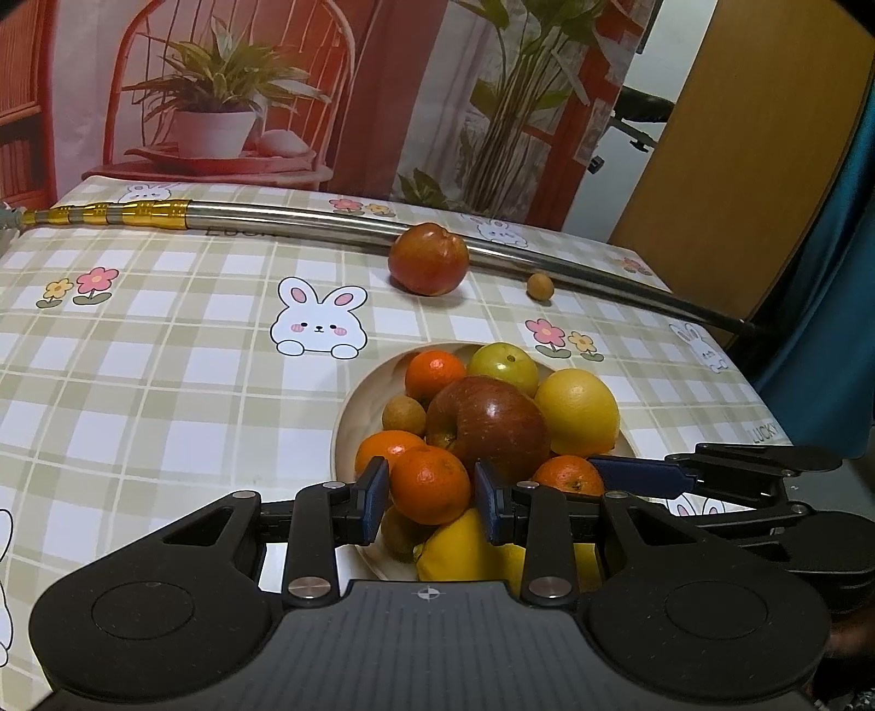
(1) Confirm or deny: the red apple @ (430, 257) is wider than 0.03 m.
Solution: yep
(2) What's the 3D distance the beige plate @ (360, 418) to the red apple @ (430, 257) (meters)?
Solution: 0.161 m
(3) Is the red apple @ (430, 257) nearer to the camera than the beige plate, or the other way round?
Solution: the beige plate
